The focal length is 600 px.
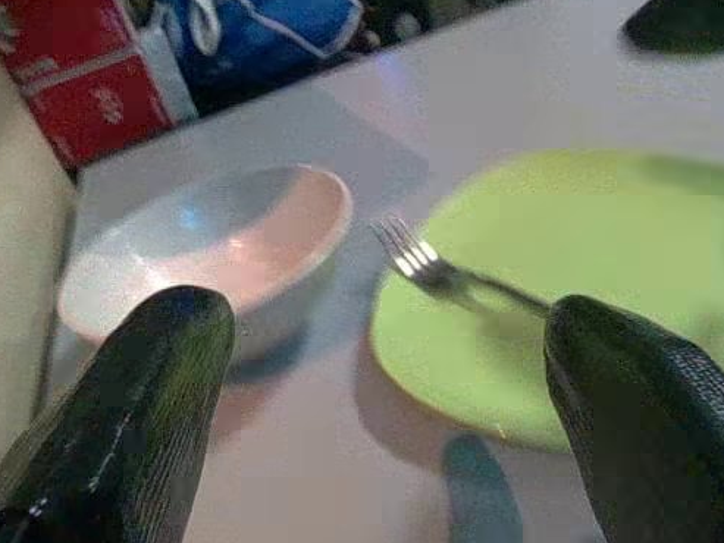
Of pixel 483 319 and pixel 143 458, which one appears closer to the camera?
pixel 143 458

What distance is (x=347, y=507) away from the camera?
0.236 metres

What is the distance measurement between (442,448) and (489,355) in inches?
1.98

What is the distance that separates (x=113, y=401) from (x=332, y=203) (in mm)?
264

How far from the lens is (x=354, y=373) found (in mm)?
294

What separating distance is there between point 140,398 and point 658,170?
0.349m

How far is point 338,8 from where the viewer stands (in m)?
0.818

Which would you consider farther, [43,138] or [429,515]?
[43,138]

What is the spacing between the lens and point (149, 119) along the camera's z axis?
74.0 cm

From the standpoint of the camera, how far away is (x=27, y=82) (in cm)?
67.6

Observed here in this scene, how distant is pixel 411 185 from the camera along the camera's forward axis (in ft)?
1.420

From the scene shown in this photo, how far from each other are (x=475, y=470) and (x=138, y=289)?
0.214 m

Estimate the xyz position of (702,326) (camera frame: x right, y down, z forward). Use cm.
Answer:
(14.5, 2.4, 25.9)

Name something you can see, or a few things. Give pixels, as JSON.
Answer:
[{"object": "red cardboard box", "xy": [82, 72]}]

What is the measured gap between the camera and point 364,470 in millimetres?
248

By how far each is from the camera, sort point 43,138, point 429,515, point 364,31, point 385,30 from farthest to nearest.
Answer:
1. point 385,30
2. point 364,31
3. point 43,138
4. point 429,515

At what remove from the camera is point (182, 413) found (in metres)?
0.078

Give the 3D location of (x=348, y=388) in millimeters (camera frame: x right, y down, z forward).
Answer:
(-6, 56, 287)
